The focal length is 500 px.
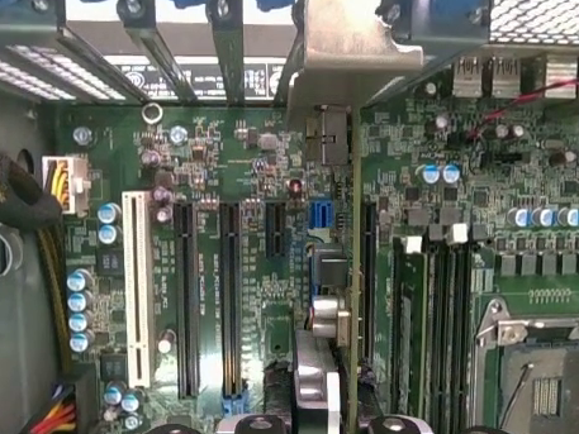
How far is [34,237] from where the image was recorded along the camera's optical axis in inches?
8.34

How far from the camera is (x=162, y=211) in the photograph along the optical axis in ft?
0.704

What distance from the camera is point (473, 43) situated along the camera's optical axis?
12.5 cm

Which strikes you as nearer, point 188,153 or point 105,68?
point 105,68

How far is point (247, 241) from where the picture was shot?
230mm

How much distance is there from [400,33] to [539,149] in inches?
5.88

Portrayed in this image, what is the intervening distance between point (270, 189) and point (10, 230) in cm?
10.6

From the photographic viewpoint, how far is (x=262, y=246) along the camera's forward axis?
23.1cm

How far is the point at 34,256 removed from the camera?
0.212m

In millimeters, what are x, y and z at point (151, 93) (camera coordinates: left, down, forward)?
(55, -49, 200)

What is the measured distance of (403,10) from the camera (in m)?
0.121

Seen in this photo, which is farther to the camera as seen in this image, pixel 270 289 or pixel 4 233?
pixel 270 289

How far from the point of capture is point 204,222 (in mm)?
228

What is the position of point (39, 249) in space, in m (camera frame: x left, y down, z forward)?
(0.107, 0.014, 0.214)

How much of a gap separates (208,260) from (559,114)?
0.570ft

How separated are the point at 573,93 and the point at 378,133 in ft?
0.272

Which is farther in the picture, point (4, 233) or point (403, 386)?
point (403, 386)
